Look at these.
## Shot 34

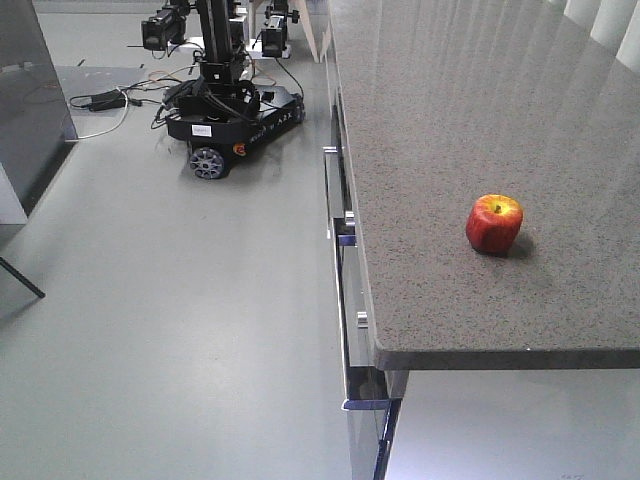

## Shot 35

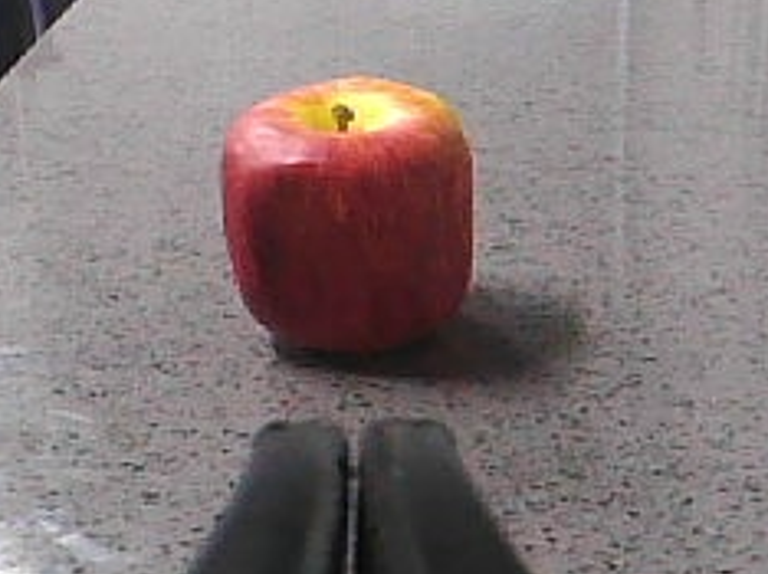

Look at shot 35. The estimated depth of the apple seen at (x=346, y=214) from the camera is 16.0in.
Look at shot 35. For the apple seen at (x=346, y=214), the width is 2.6in.
